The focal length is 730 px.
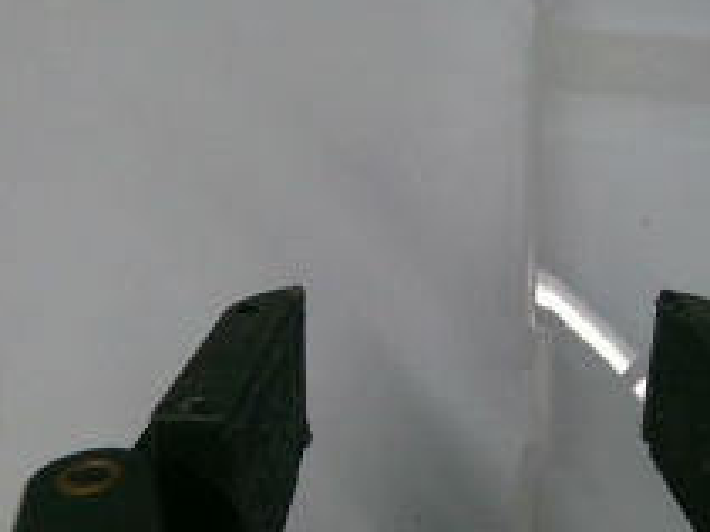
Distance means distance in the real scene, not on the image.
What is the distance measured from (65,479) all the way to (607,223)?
13.2 cm

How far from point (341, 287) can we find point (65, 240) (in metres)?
0.065

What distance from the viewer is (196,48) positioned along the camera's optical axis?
0.198 m

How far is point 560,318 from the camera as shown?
155 millimetres

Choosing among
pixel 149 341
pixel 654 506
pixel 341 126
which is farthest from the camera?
pixel 341 126

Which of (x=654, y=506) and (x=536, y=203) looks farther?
(x=536, y=203)

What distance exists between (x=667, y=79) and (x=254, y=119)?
0.348ft

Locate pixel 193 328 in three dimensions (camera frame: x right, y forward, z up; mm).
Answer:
(-34, 159, -13)

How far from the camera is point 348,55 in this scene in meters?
0.194

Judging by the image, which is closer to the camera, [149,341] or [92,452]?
[92,452]

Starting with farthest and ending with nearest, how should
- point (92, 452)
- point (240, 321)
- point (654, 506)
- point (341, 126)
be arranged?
point (341, 126) → point (654, 506) → point (240, 321) → point (92, 452)

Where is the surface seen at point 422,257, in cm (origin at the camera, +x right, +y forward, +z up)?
(1.5, 16.4, 0.2)

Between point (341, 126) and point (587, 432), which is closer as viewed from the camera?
point (587, 432)

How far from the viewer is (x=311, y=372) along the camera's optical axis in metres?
0.153

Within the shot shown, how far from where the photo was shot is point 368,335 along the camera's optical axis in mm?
156

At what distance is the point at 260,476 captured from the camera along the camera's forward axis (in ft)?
0.259

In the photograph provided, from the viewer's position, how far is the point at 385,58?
0.192m

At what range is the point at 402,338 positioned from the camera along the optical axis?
0.509 feet

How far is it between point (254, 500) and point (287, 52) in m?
0.145

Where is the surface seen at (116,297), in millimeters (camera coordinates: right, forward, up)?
(-52, 164, -7)

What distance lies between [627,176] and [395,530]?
0.098 meters

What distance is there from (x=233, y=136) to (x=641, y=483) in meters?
0.122

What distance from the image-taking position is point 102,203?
0.578ft
